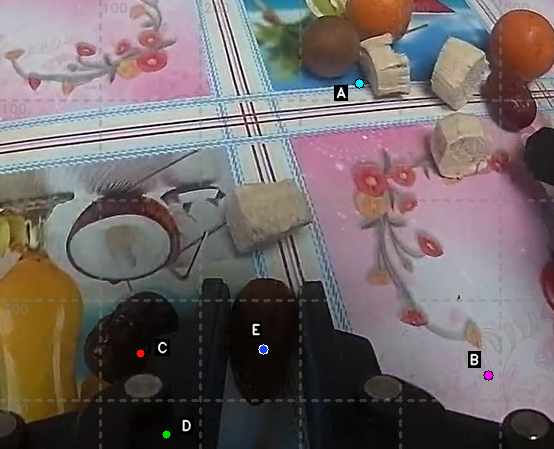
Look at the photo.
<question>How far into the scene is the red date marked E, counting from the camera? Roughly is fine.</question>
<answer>Around 12 cm</answer>
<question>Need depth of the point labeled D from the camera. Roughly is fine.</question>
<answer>Around 7 cm</answer>
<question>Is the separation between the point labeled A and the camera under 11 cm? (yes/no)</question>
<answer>No</answer>
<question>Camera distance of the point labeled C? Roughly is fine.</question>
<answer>Around 11 cm</answer>
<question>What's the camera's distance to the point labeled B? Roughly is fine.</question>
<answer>Around 13 cm</answer>
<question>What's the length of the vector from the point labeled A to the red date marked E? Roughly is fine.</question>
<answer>Around 12 cm</answer>
